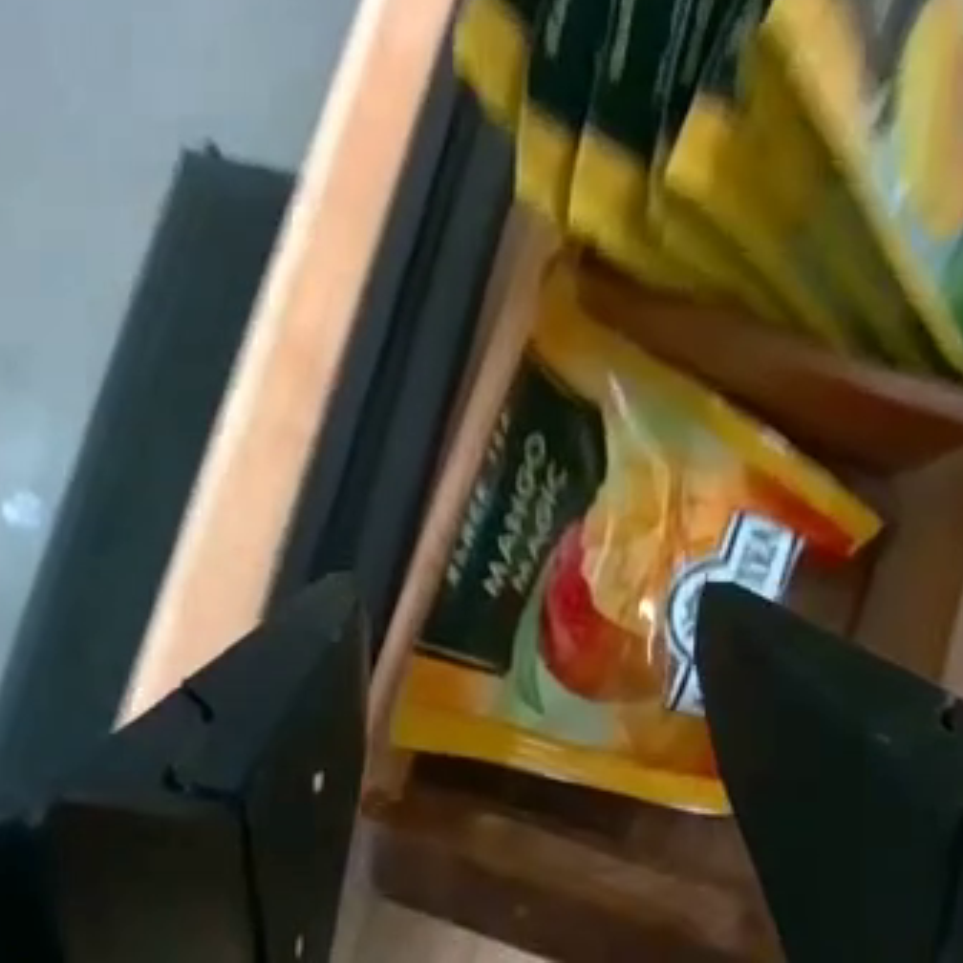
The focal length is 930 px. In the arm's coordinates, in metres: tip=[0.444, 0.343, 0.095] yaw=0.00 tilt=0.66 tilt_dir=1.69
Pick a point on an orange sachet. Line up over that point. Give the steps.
Orange sachet: at (611, 577)
Spot straight below the gripper: (548, 647)
Gap right in the image ≈ 0.010 m
Gap up in the image ≈ 0.010 m
Image right, in the arm's axes = (cos(yaw), sin(yaw)) = (cos(0.00), sin(0.00)) = (1.000, 0.000)
Image up, in the arm's axes = (-sin(yaw), cos(yaw)) = (0.000, 1.000)
Move = gap right × image right + gap up × image up = 0.010 × (1.000, 0.000) + 0.010 × (0.000, 1.000) = (0.010, 0.010) m
New position = tip + move = (0.444, 0.343) + (0.010, 0.010) = (0.454, 0.353) m
Distance to move = √(0.010² + 0.010²) = 0.014 m
Lined up before moving (within 0.02 m)? 0.014 < 0.02, so yes
